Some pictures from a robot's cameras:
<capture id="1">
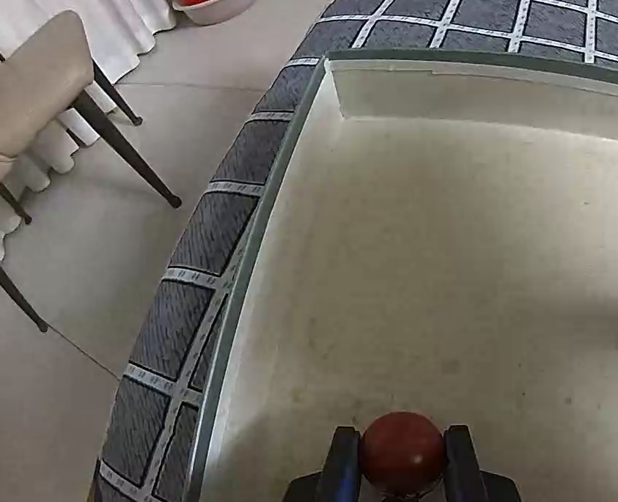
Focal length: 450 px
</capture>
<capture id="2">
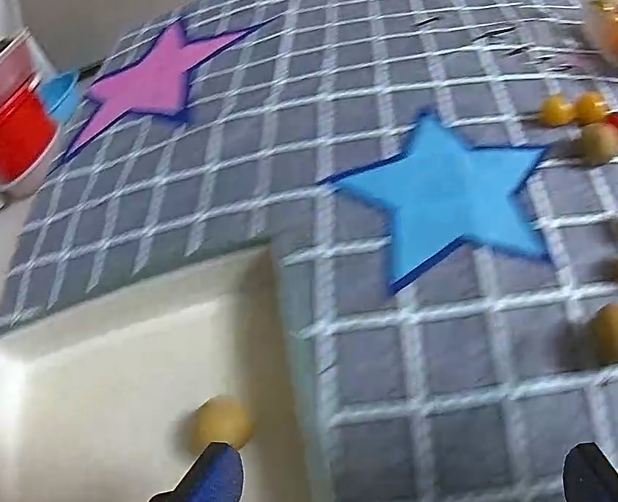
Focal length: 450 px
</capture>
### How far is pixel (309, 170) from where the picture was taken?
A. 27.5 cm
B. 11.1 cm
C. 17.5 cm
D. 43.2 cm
A

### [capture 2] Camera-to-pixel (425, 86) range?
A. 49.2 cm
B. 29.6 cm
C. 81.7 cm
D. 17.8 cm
B

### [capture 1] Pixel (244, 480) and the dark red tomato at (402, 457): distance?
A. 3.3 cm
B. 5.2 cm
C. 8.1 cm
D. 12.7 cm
B

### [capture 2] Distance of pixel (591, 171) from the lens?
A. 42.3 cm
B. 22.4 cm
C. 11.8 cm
B

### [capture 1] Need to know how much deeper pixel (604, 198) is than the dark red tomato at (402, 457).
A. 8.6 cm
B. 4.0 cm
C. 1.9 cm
B

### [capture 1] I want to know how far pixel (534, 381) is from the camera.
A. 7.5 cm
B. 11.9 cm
B

